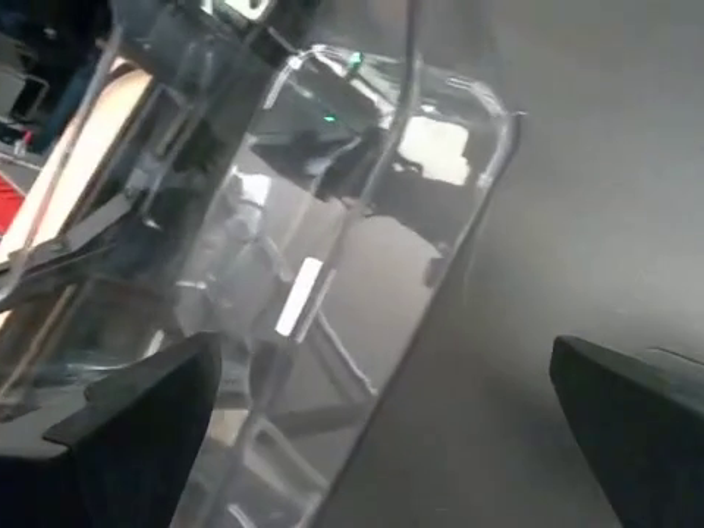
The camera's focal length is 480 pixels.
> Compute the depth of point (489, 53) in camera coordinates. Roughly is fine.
roughly 20 cm
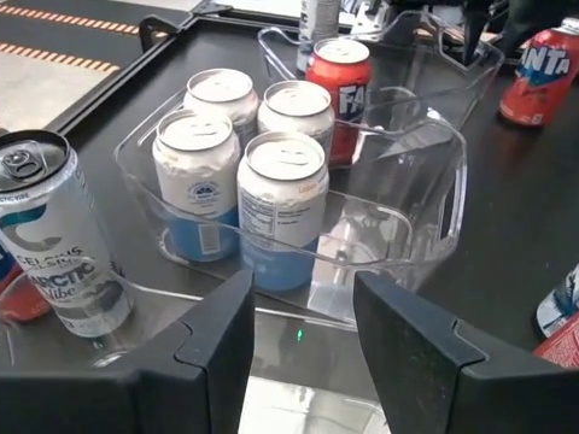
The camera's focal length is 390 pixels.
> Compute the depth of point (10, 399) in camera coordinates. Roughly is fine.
roughly 3 cm
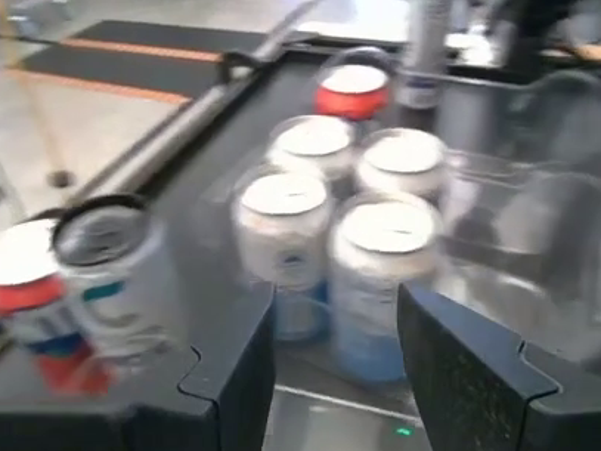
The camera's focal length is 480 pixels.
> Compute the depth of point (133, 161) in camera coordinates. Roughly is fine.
roughly 213 cm
